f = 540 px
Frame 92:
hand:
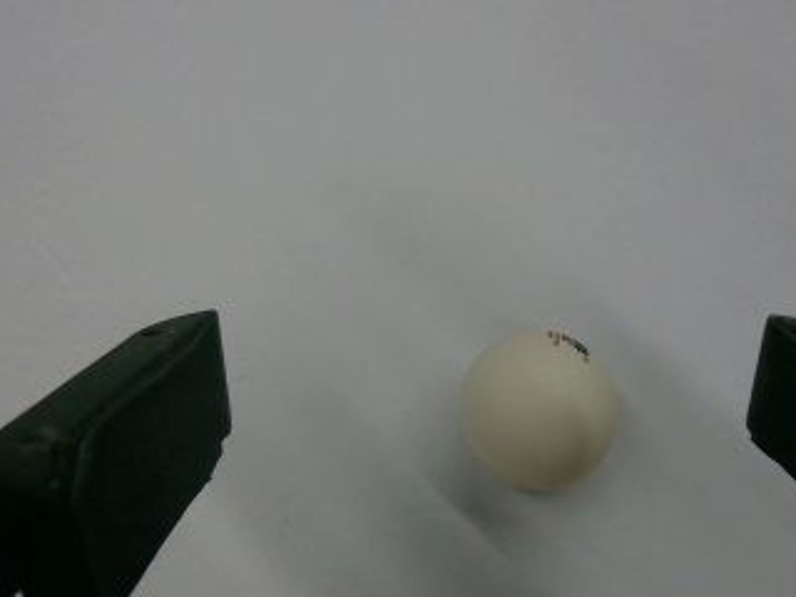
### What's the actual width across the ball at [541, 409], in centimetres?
3.9 centimeters

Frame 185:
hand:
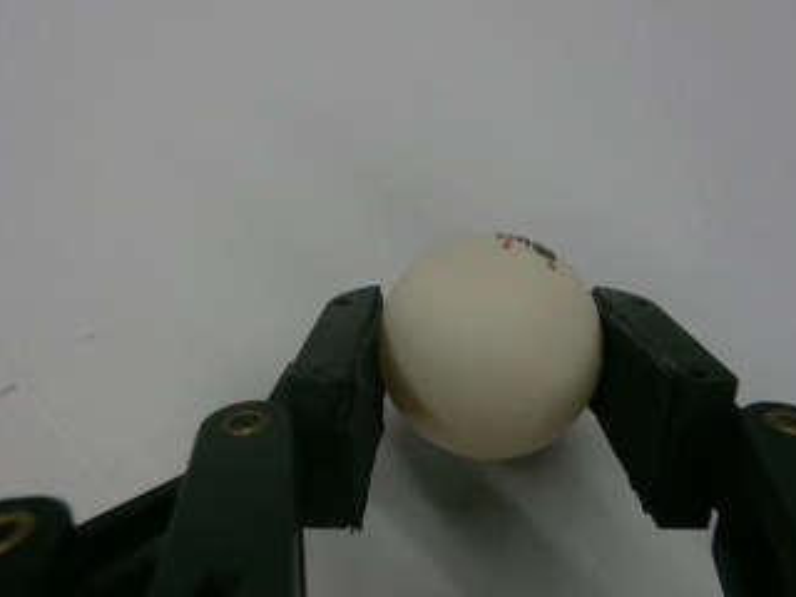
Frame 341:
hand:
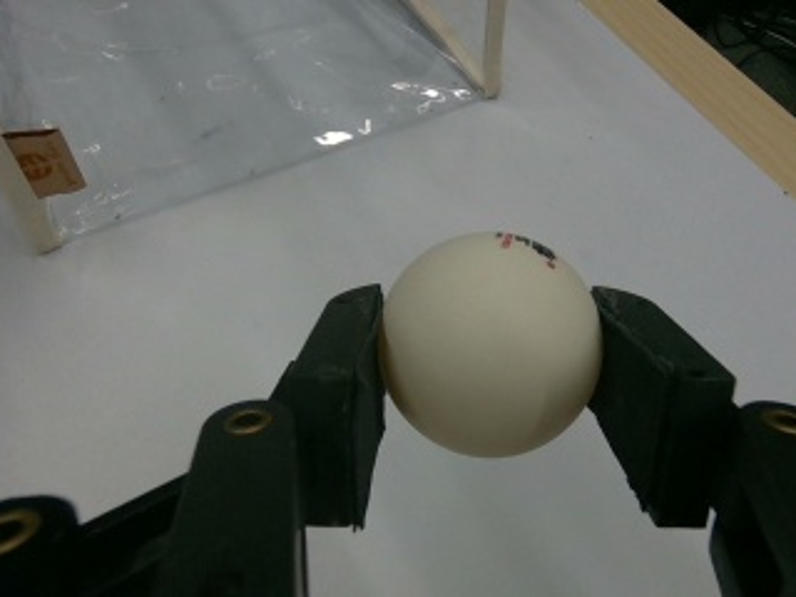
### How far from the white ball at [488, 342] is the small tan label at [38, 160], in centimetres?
21.0 centimeters

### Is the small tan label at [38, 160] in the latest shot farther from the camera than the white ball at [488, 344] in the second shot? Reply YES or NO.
YES

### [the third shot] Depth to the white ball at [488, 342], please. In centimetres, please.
8.0 centimeters

